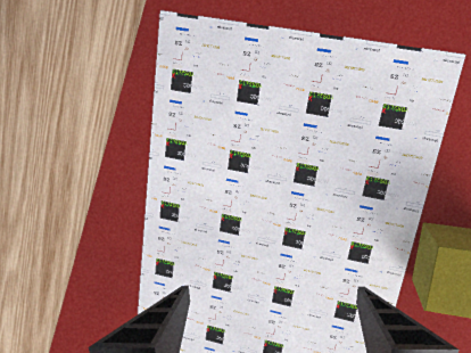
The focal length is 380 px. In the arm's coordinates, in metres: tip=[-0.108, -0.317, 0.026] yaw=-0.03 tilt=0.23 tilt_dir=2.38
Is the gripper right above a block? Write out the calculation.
Block: at (463, 272)
Where the gripper would land: (300, 214)
Error right in the picture ≈ 0.106 m
Error up in the picture ≈ -0.017 m
Picture right, in the arm's axes = (cos(yaw), sin(yaw)) = (cos(-0.03), sin(-0.03)) = (1.000, -0.030)
Picture up, in the arm's axes = (-sin(yaw), cos(yaw)) = (0.030, 1.000)
Move = error right × picture right + error up × picture up = 0.106 × (1.000, -0.030) + (-0.017) × (0.030, 1.000) = (0.105, -0.020) m
New position = tip + move = (-0.108, -0.317) + (0.105, -0.020) = (-0.003, -0.337) m
Length of the move = √(0.105² + (-0.020)²) = 0.107 m
Lined up (within 0.02 m)? 0.107 ≥ 0.02, so no
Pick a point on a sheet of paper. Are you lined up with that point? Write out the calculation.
Sheet of paper: at (286, 181)
Where the gripper would land: (300, 214)
Error right in the picture ≈ -0.011 m
Error up in the picture ≈ 0.026 m
Picture right, in the arm's axes = (cos(yaw), sin(yaw)) = (cos(-0.03), sin(-0.03)) = (1.000, -0.030)
Picture up, in the arm's axes = (-sin(yaw), cos(yaw)) = (0.030, 1.000)
Move = error right × picture right + error up × picture up = -0.011 × (1.000, -0.030) + 0.026 × (0.030, 1.000) = (-0.010, 0.026) m
New position = tip + move = (-0.108, -0.317) + (-0.010, 0.026) = (-0.118, -0.291) m
Length of the move = √((-0.010)² + 0.026²) = 0.028 m
Lined up (within 0.02 m)? 0.028 ≥ 0.02, so no
